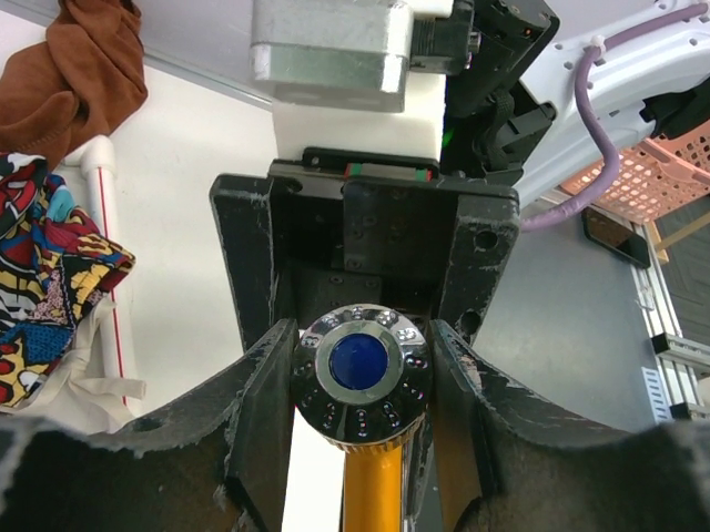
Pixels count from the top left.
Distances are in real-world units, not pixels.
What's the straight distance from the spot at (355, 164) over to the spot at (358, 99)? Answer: 41 millimetres.
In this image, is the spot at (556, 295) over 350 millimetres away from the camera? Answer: Yes.
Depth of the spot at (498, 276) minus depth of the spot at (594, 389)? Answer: -485 millimetres.
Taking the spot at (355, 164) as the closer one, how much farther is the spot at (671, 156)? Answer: 571 millimetres.
